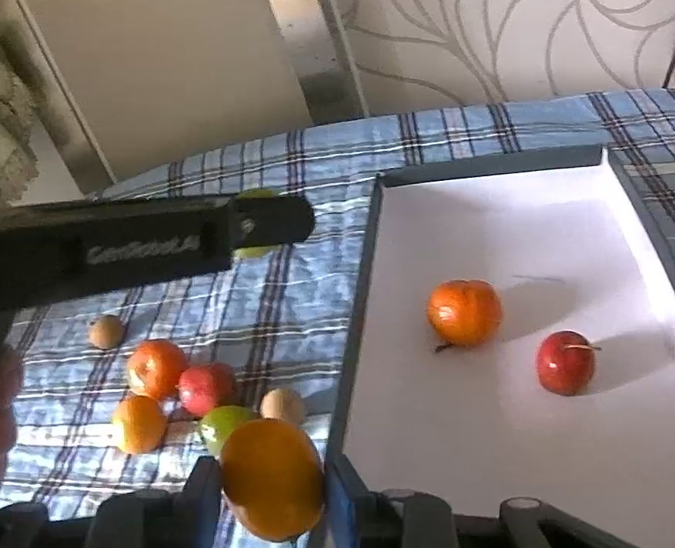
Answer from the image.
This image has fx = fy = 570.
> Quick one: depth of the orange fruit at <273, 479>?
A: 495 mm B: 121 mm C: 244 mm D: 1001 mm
B
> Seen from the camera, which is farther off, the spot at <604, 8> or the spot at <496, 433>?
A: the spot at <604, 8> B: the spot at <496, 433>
A
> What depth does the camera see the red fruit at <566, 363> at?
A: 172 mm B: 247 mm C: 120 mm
B
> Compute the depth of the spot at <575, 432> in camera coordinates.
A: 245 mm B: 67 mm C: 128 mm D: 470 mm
A
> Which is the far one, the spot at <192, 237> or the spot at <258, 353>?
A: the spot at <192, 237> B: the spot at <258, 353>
B
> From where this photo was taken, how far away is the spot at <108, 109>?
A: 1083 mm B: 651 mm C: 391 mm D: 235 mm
B
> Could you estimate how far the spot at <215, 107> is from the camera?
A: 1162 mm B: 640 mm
B
